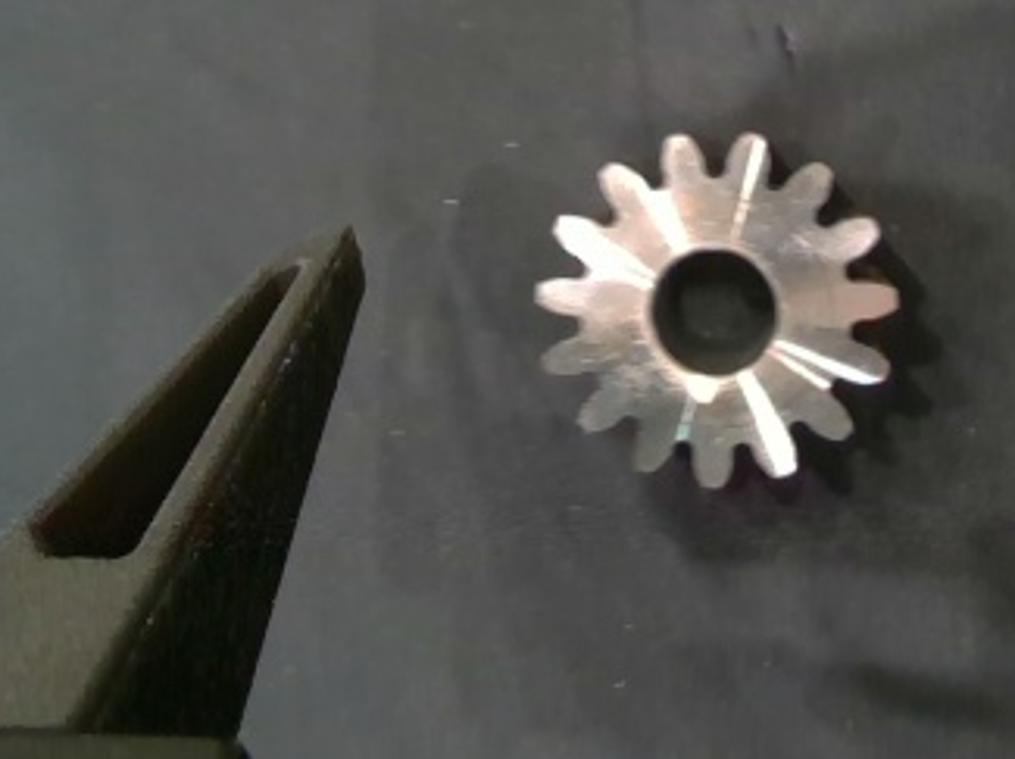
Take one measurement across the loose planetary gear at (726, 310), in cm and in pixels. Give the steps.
Real span ≈ 4.4 cm
Opposite edges: (554, 310), (891, 310)
Span in pixels = 891 - 554 = 337 px
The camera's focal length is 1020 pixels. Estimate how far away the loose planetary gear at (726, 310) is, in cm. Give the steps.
Depth = focal length × real span / span in pixels = 1020 × 4.4 / 337 = 13.3 cm
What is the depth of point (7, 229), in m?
0.154
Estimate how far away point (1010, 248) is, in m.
0.137
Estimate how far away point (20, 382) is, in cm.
15.8
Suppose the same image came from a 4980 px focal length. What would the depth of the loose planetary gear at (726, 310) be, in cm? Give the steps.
Depth = focal length × real span / span in pixels = 4980 × 4.4 / 337 = 65.0 cm
